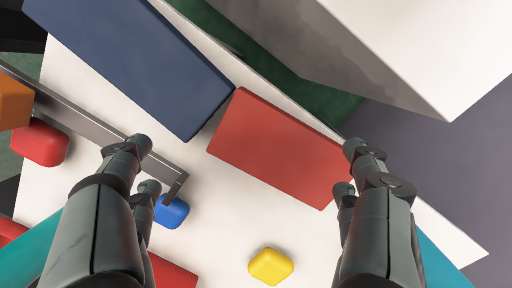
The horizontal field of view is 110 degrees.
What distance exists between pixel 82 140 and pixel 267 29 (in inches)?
14.57

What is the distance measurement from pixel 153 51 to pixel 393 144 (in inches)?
28.61

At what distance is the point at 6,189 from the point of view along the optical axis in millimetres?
536

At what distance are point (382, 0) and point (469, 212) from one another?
0.48 meters

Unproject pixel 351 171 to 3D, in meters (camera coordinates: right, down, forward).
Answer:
(0.057, 0.016, 0.109)

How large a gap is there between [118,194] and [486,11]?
251 mm

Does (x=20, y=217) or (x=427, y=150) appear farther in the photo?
(x=427, y=150)

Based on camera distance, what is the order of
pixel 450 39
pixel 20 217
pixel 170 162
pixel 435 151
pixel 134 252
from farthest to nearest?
pixel 435 151 → pixel 20 217 → pixel 170 162 → pixel 450 39 → pixel 134 252

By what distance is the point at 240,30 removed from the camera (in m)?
0.85

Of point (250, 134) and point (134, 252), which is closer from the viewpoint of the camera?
point (134, 252)

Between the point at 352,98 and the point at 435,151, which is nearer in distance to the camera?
the point at 435,151

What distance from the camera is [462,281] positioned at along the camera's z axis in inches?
5.91

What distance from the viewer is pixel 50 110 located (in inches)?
8.45

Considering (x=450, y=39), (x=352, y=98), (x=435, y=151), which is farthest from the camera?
(x=352, y=98)

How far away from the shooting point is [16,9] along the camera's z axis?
1.555 feet

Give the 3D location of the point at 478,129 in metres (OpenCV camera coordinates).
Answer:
(0.533, -0.035, 0.435)

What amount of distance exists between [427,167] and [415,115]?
21.9cm

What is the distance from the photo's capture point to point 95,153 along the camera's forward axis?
0.25 m

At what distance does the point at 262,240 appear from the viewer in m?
0.29

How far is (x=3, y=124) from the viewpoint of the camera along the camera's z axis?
0.18 m

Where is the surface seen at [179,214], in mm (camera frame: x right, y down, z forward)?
(-103, 95, 245)

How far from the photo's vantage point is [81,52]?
0.17 m

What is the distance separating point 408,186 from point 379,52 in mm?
122
